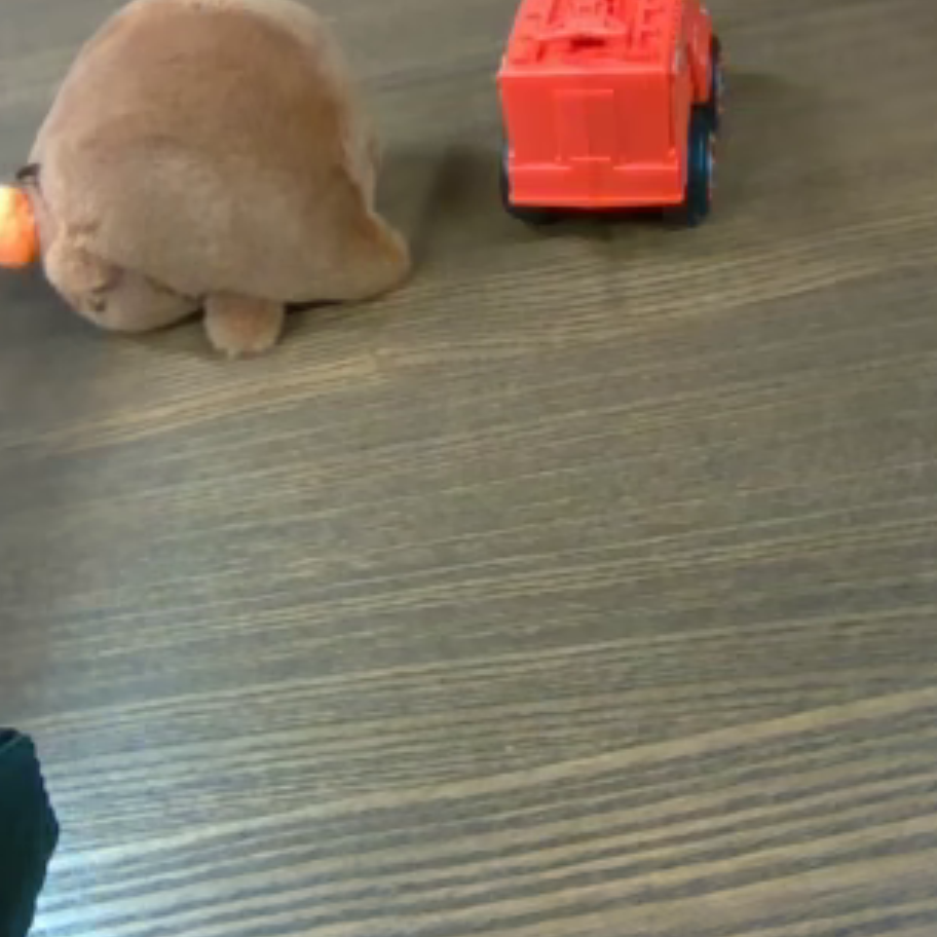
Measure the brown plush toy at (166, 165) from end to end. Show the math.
Actual size ≈ 9.7 cm
Edge pixels: (99, 28), (256, 349)
Size in the image = √((256 − 99)² + (349 − 28)²) = 357 px
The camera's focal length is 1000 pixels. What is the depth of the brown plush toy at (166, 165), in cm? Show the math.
Depth = focal length × actual size / size in the image = 1000 × 9.7 / 357 = 27.2 cm
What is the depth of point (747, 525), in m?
0.245
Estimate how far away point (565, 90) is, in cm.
26.6
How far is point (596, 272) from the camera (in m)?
0.306
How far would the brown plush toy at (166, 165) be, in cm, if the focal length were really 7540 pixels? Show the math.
Depth = focal length × actual size / size in the image = 7540 × 9.7 / 357 = 204.9 cm
